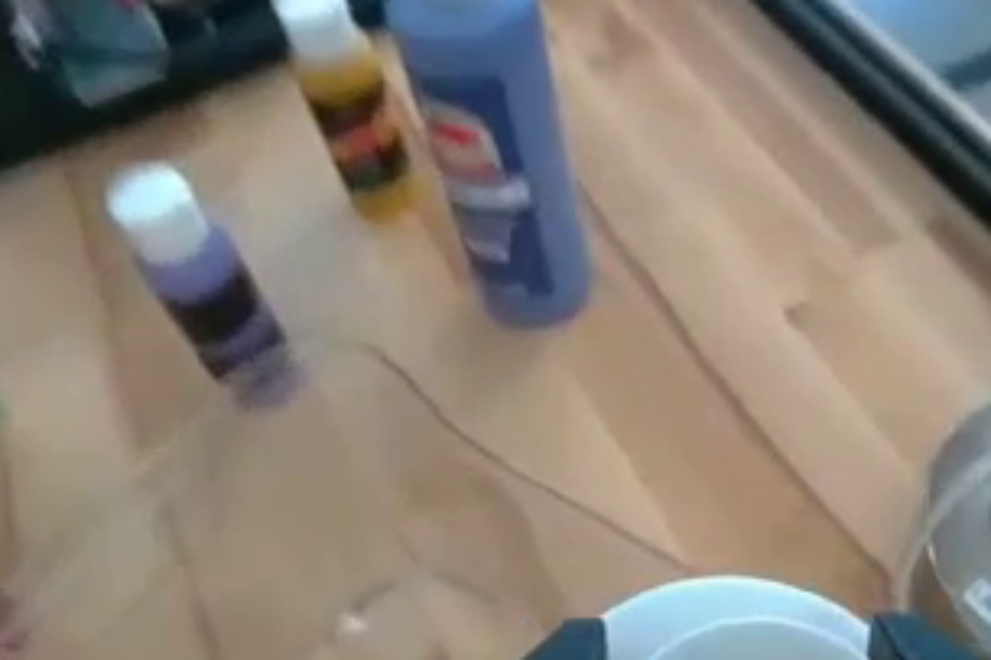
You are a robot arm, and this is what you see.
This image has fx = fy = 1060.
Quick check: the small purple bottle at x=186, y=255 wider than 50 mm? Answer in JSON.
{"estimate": false}
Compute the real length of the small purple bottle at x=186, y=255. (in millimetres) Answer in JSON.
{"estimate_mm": 102}
